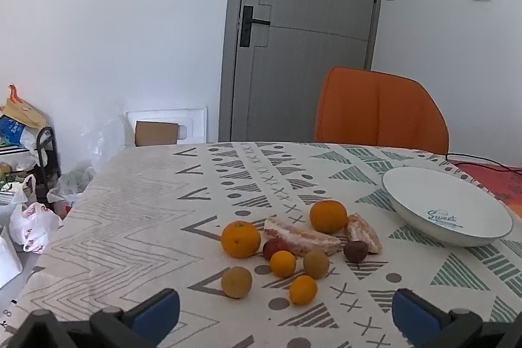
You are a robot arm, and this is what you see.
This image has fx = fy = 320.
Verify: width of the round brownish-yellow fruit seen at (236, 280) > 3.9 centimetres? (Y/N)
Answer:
N.
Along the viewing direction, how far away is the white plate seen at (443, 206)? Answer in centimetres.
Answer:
45.6
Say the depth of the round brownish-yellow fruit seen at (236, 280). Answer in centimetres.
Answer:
26.1
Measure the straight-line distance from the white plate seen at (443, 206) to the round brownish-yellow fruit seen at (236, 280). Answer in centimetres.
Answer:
35.0
